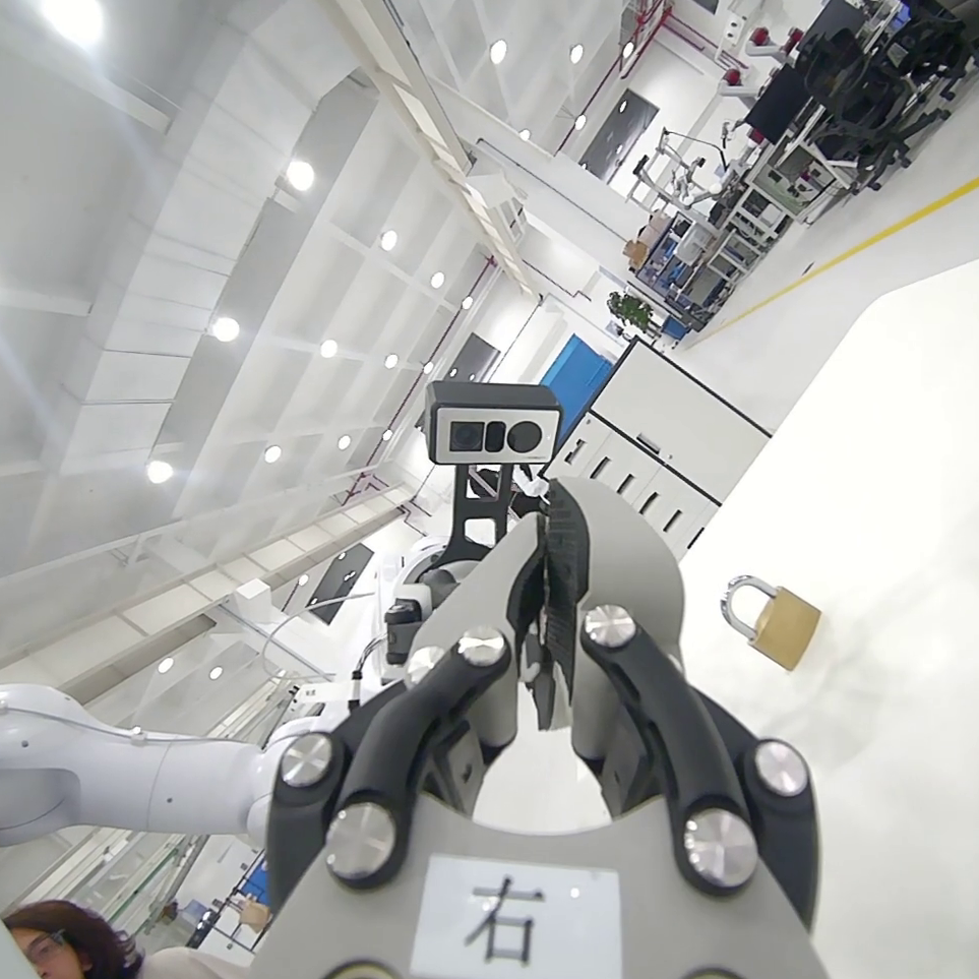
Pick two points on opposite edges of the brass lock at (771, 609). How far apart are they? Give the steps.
True span ≈ 4.3 cm
Opposite edges: (749, 643), (786, 588)
Span in the image = √((786 − 749)² + (643 − 588)²) = 66 px
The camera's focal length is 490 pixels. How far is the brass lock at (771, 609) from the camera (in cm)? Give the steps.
Distance = focal length × true span / span in the image = 490 × 4.3 / 66 = 31.9 cm
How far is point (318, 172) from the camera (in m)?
3.542
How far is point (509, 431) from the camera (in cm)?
24.0
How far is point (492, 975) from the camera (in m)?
0.048
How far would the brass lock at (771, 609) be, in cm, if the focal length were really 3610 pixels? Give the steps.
Distance = focal length × true span / span in the image = 3610 × 4.3 / 66 = 235.2 cm
